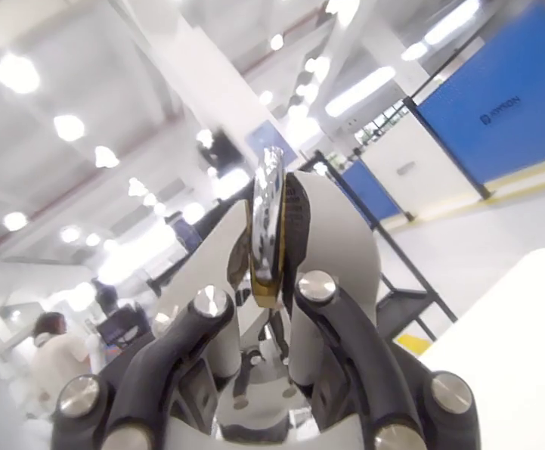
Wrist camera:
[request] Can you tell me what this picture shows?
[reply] A robot gripper holds a shiny metal object upright in a bright, white industrial-looking room with ceiling lights, blue and white partition panels, and people at the left.
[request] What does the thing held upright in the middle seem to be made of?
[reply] It seems to be made of shiny metal, silver on its face with a gold-coloured edge.
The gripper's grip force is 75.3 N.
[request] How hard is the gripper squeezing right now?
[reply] The gripper is squeezing with a force of 75.3 N.
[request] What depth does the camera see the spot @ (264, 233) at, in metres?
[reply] 0.1 metres
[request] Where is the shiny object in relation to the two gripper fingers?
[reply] The shiny object is held between the two gripper fingers.
